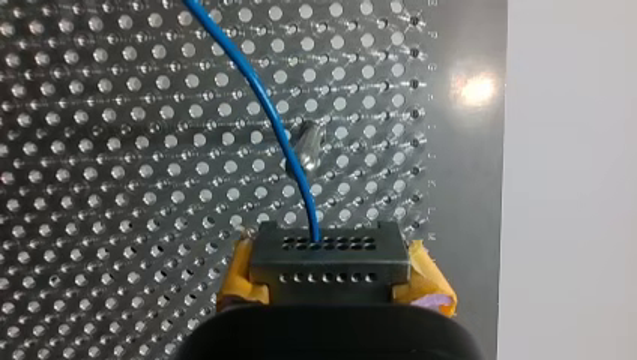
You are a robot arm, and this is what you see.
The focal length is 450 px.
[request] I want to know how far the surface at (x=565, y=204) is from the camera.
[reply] about 33.1 cm
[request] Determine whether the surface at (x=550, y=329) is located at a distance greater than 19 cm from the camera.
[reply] yes
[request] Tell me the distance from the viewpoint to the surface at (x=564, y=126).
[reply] about 31.9 cm
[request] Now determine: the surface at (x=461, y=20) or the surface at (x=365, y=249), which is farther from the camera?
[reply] the surface at (x=461, y=20)
